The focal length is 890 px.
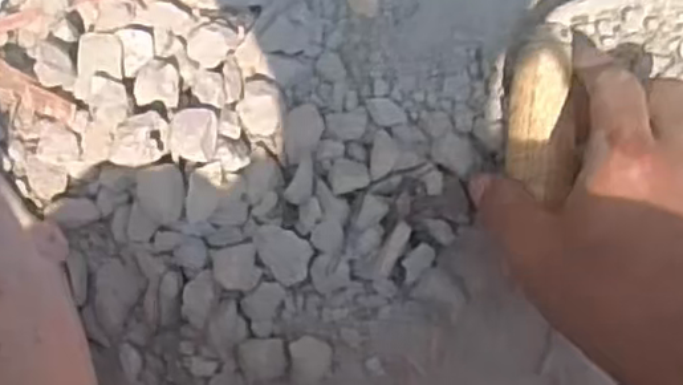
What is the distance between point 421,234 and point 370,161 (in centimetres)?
4.4

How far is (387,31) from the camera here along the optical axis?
447 millimetres

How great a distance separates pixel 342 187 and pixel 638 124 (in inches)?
5.14

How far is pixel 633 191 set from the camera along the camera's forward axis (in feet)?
1.202

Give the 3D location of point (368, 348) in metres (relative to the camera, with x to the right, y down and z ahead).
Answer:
(0.012, 0.079, 0.459)

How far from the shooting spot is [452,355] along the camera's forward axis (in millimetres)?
464

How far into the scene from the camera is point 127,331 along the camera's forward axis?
1.455ft

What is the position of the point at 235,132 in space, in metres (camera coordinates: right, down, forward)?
(-0.051, -0.029, 0.421)

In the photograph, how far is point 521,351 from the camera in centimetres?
47.2

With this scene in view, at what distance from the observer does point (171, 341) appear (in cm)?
44.8

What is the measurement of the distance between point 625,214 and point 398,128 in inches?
4.56

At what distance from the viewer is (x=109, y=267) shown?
437 mm

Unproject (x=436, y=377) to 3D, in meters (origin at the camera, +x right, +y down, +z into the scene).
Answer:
(0.046, 0.094, 0.465)

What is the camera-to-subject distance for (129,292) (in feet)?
1.441

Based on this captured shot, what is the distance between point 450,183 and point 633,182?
0.331 feet

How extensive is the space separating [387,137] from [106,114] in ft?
0.444

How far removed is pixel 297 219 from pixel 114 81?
0.363 feet

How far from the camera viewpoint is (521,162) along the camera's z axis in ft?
1.407
